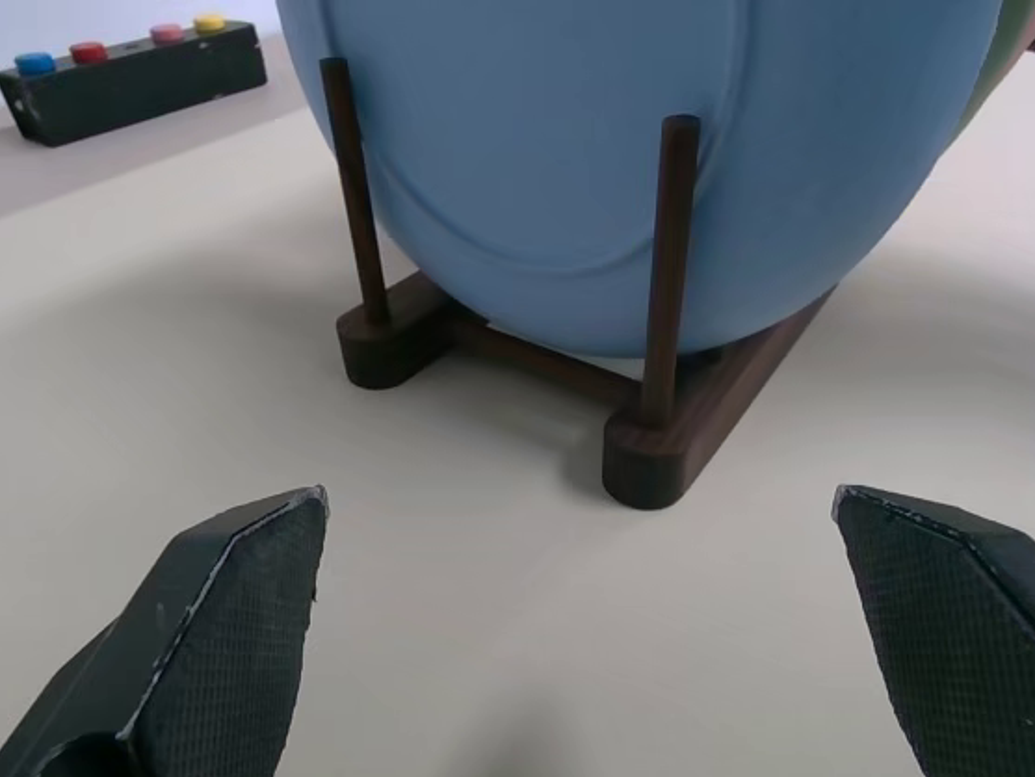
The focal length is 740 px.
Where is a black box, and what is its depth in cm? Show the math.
Pixel: (147, 79)
Edges: (12, 112), (260, 55)
Size in the image = √((260 - 12)² + (112 - 55)²) = 254 px
True size ≈ 17.4 cm
Depth = focal length × true size / size in the image = 740 × 17.4 / 254 = 50.7 cm
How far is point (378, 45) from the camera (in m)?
0.19
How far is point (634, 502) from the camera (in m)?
0.20
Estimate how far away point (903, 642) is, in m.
0.09
